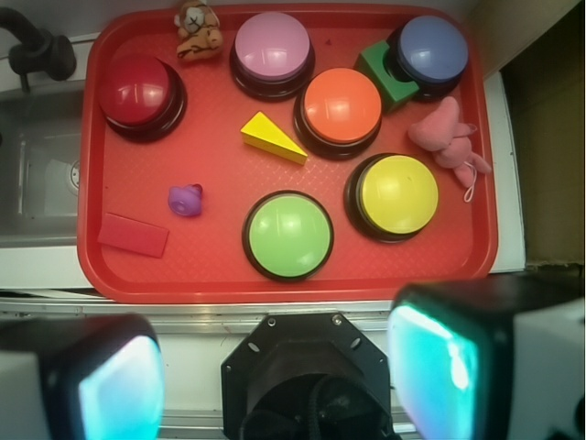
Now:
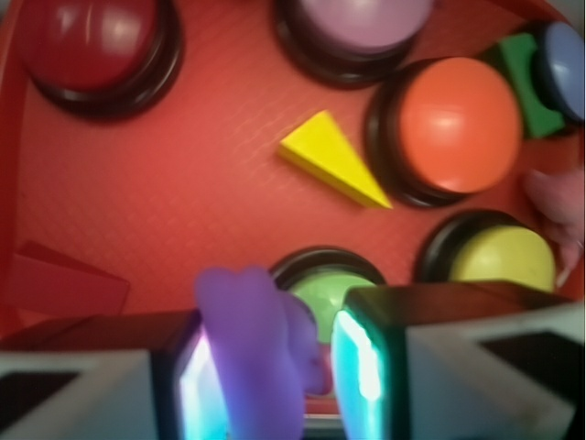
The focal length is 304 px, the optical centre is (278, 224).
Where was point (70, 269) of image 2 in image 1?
[136, 222]
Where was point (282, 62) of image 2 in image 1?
[240, 94]
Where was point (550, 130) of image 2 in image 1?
[409, 94]
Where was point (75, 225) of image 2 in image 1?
[136, 201]
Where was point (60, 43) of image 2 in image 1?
[124, 101]
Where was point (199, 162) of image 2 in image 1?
[201, 155]
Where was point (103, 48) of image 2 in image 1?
[144, 103]
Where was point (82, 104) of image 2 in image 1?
[137, 132]
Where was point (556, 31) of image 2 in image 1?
[401, 33]
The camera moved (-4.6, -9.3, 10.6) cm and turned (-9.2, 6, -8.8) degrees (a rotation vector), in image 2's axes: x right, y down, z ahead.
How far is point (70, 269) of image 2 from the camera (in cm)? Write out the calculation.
In image 1: (136, 222)
Lens distortion: too large to triangulate
Depth ~ 15.7 cm
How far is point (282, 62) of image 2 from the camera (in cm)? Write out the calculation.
In image 1: (240, 94)
Lens distortion: small
With the camera's turn undone = (240, 94) rotated by (9.2, -6, 8.8) degrees = (229, 21)
Disparity in x = 229 - 282 = -53 px
Pixels from centre = 229 - 278 = -49 px
Depth = (focal length * move right - pixels from centre * move ahead) / disparity = (304 * (-4.6) - (-49) * 10.6) / (-53) = (-1398.4 - (-519.4)) / (-53) = -879 / (-53) = 16.6 cm
